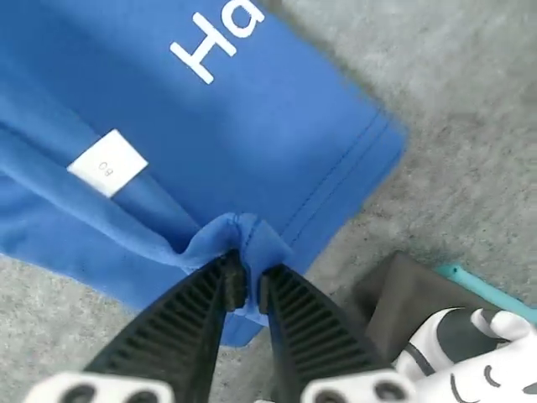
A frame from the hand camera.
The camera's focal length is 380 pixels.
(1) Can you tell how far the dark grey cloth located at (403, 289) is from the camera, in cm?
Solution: Around 17.8 cm.
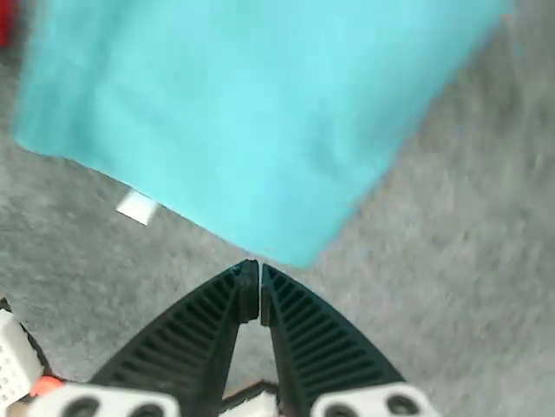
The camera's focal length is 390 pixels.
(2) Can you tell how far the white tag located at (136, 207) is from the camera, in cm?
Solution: Around 21.4 cm.
